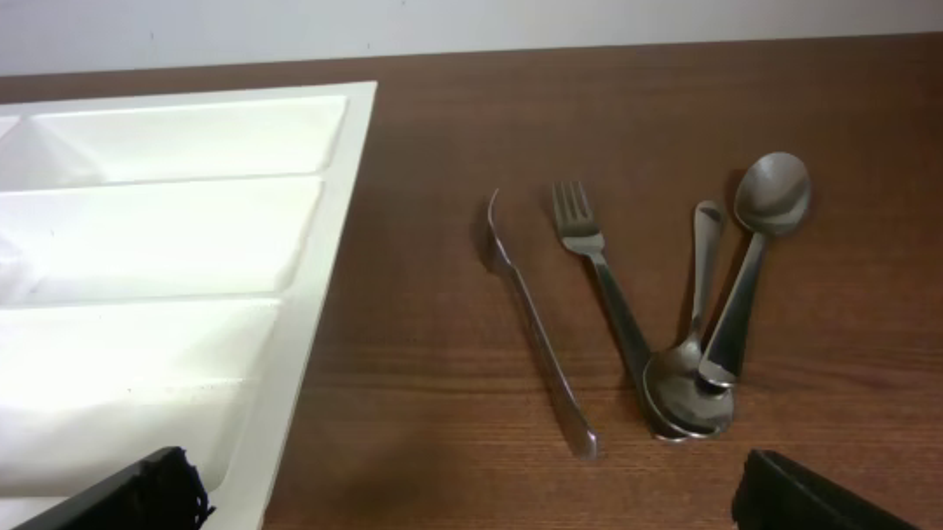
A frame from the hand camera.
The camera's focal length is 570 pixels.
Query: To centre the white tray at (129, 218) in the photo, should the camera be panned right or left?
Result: left
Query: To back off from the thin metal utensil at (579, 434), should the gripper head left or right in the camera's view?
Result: left
